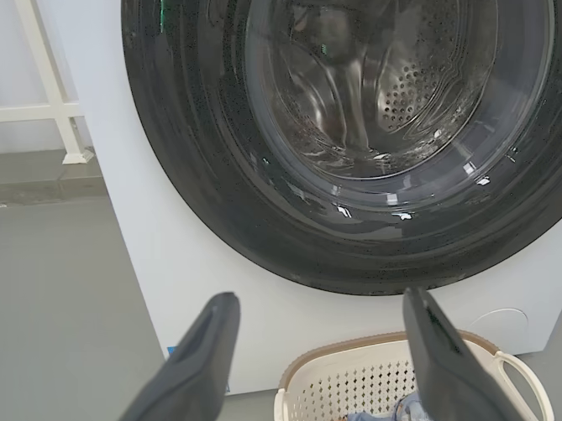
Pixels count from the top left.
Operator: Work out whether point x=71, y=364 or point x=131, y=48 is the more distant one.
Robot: point x=71, y=364
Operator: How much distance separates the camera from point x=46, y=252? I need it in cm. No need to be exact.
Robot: 103
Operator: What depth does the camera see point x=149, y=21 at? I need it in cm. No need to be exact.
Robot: 34
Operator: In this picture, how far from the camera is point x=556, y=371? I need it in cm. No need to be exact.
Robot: 59
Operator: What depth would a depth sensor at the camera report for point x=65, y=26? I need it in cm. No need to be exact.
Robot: 36
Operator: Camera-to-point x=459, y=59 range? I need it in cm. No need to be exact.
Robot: 42
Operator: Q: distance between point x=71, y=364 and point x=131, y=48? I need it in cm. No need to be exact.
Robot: 57
